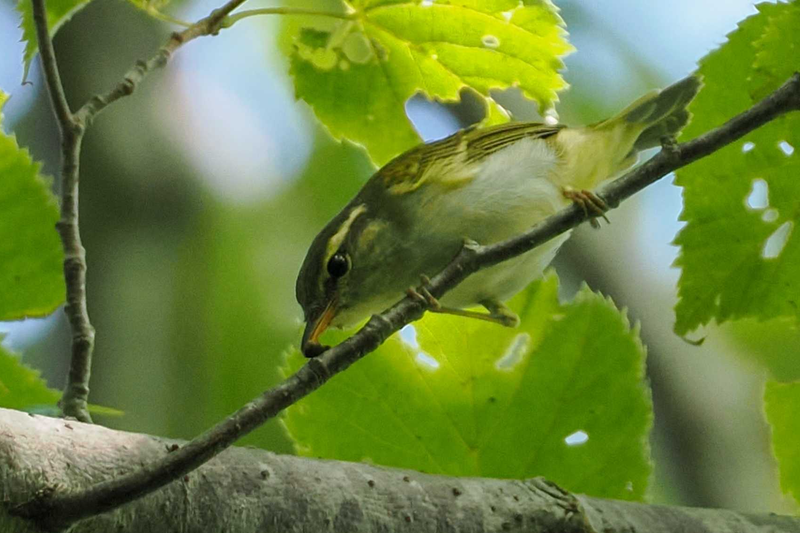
### Width of the small bird please. Give it in inches.
2.0

### How long does the small bird measure from end to end (inches)?
4.5

### From where this photo was taken, how far away is the small bird (inches)?
16.5

